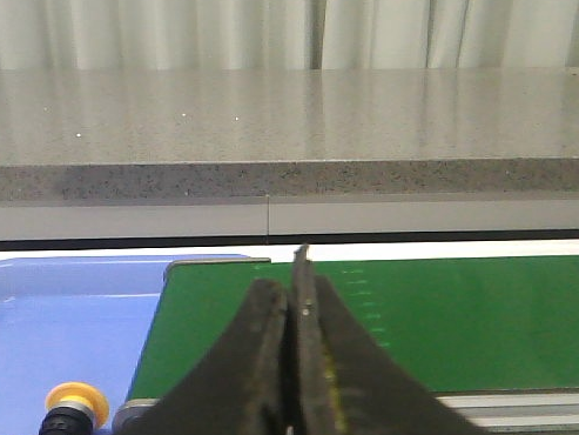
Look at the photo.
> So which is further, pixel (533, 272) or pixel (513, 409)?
pixel (533, 272)
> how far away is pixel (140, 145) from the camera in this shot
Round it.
~65 centimetres
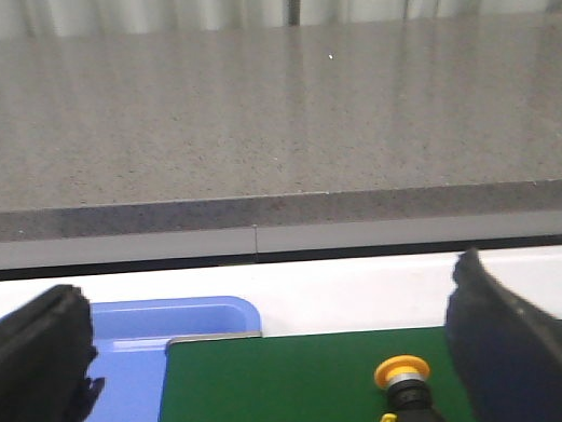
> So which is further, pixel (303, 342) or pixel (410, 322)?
pixel (410, 322)
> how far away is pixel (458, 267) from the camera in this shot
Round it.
~11 centimetres
